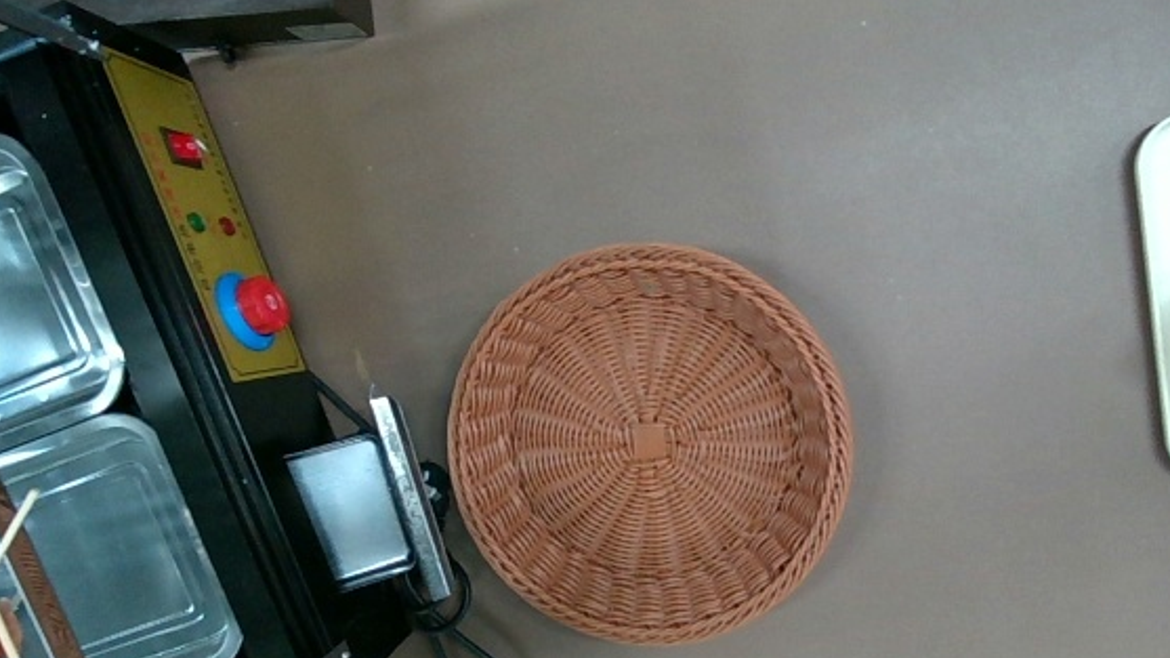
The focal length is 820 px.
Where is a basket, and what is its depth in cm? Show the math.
Pixel: (650, 442)
Opposite edges: (450, 444), (851, 444)
Size in pixels = 851 - 450 = 401 px
Physical size ≈ 28.8 cm
Depth = focal length × physical size / size in pixels = 820 × 28.8 / 401 = 58.9 cm
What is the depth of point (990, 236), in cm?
59.4
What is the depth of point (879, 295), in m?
0.607
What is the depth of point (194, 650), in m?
0.576
